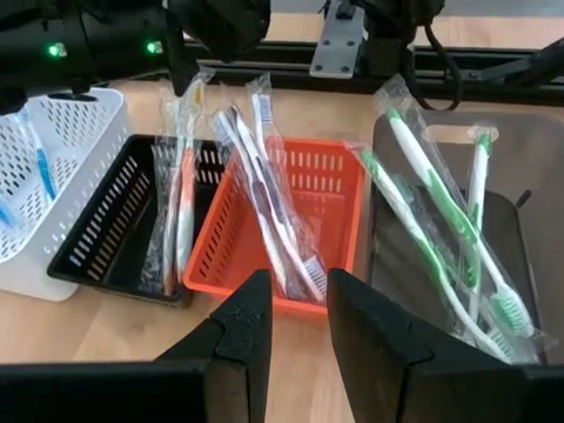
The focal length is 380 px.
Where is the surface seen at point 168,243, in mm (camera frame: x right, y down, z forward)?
(-94, 27, 309)

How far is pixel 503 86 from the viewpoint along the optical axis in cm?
40.1

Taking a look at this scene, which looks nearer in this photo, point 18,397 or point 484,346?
point 18,397

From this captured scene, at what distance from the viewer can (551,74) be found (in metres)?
0.382

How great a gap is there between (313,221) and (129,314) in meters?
0.175

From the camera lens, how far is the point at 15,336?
0.989ft

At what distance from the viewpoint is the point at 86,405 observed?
35mm

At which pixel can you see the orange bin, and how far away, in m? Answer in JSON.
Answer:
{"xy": [342, 176], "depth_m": 0.336}

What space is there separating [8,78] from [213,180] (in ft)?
0.615

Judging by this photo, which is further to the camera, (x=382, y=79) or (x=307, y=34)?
(x=307, y=34)

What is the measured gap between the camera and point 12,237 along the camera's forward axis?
35.9 centimetres

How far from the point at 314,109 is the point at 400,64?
102mm

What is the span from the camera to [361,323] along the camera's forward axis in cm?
7.8

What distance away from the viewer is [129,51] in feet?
0.764

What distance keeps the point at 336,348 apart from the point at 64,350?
282 mm

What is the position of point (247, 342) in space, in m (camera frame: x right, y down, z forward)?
(-0.006, 0.022, 0.064)

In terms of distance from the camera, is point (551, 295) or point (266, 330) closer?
point (266, 330)

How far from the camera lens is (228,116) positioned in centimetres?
32.8
